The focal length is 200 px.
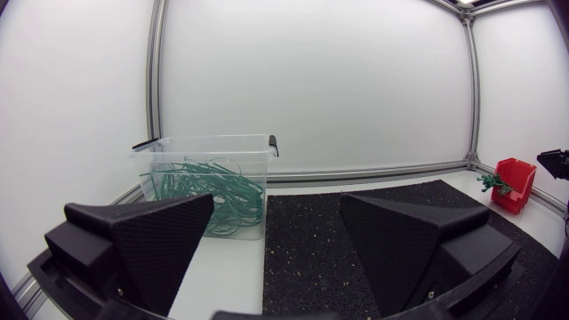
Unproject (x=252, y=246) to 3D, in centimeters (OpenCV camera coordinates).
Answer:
(-4.2, 18.5, 33.1)

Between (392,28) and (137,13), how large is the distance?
0.859 meters

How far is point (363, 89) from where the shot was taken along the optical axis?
600 mm

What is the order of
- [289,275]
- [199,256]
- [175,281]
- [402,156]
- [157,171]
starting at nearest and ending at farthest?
1. [175,281]
2. [289,275]
3. [199,256]
4. [157,171]
5. [402,156]

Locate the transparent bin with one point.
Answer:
(209,182)

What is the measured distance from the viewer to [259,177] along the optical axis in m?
0.314

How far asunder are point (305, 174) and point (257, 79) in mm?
327

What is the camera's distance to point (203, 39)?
55.7 cm

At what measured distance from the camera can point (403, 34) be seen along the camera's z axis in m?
0.557

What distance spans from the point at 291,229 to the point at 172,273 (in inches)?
13.05

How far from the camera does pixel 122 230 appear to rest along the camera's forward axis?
0.041 meters

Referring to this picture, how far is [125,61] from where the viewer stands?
41.5 centimetres

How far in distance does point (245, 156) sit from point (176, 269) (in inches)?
9.21

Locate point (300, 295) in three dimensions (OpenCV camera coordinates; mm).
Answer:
(32, 196, 207)

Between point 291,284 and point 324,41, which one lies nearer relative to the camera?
point 291,284

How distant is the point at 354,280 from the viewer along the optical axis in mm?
222

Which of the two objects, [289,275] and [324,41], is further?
[324,41]

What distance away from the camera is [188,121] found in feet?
2.004
